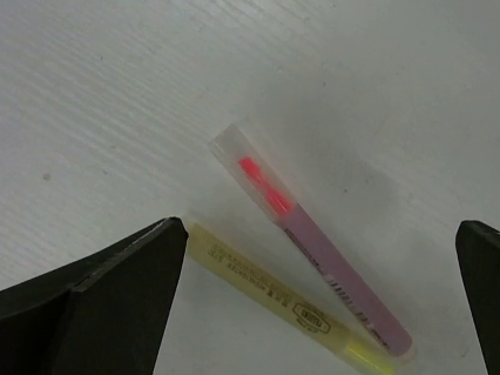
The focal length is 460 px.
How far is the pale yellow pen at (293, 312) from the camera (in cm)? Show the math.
Real size ≈ 1.1 cm
Opposite edges: (287, 322), (303, 298)
Size in pixels = sqrt((303 - 287)^2 + (322 - 298)^2) = 29 px
Distance = focal length * real size / size in pixels = 460 * 1.1 / 29 = 17.4 cm
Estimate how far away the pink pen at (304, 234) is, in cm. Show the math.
Real size ≈ 11.7 cm
Opposite edges: (221, 134), (404, 355)
Size in pixels = sqrt((404 - 221)^2 + (355 - 134)^2) = 287 px
Distance = focal length * real size / size in pixels = 460 * 11.7 / 287 = 18.8 cm
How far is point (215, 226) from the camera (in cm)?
17.6
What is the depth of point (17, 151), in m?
0.163
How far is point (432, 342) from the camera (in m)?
0.196
